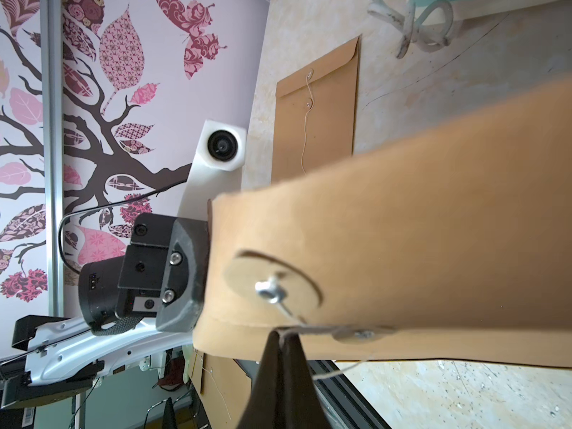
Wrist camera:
Which sits in front relative to the camera, the spot at pixel x=336, y=25 or the spot at pixel x=182, y=61? Use a full sentence.
Looking at the spot at pixel x=336, y=25 and the spot at pixel x=182, y=61, what sits nearer the lens is the spot at pixel x=336, y=25.
Can you measure the spot at pixel x=336, y=25 to the spot at pixel x=516, y=413? Use a full sentence.
The distance from the spot at pixel x=336, y=25 to the spot at pixel x=516, y=413 is 23.0in.
Of the spot at pixel x=459, y=105 and the spot at pixel x=9, y=283, is the latter farther from the camera?
Yes.
depth check: the spot at pixel x=516, y=413 vs the spot at pixel x=63, y=267, which is farther
Use a full sentence.
Given the spot at pixel x=516, y=413 and the spot at pixel x=63, y=267, the farther one from the lens is the spot at pixel x=63, y=267.
The spot at pixel x=275, y=15 is how far from the camera? Use a full sentence.
Measured from the camera, the spot at pixel x=275, y=15 is 24.2in away.
